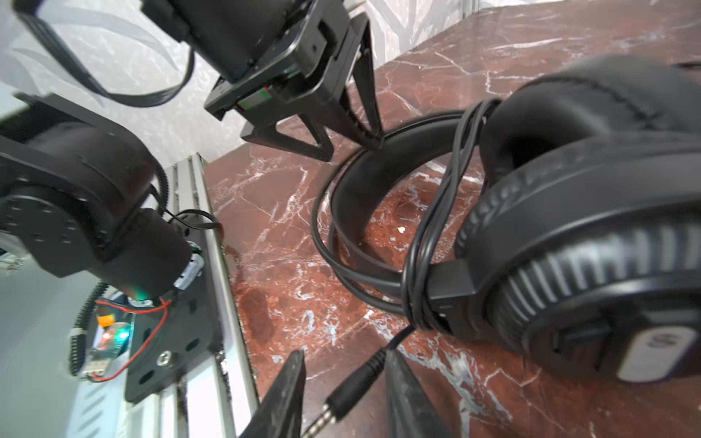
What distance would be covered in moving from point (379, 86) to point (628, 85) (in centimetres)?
39.6

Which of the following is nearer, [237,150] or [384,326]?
[384,326]

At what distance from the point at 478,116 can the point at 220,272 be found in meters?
0.247

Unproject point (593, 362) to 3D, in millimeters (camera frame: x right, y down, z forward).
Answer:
(92, 48, 90)

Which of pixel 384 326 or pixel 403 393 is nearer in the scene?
pixel 403 393

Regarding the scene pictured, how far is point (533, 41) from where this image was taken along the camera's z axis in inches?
15.07

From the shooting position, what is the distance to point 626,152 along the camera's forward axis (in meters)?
0.072

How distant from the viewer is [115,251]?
182 mm

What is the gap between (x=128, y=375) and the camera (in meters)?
0.184

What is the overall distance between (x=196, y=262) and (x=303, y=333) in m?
0.133

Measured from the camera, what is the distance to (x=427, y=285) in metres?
0.110

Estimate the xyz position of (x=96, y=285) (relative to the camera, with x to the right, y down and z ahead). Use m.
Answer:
(-0.285, 0.070, 0.287)

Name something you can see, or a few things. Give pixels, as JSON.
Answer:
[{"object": "plug", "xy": [352, 391]}]

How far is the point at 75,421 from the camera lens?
0.591 feet

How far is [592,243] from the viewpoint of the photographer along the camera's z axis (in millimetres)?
71

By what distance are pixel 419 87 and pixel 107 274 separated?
0.438m

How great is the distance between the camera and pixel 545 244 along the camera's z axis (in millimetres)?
76

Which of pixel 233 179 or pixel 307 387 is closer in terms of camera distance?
pixel 307 387
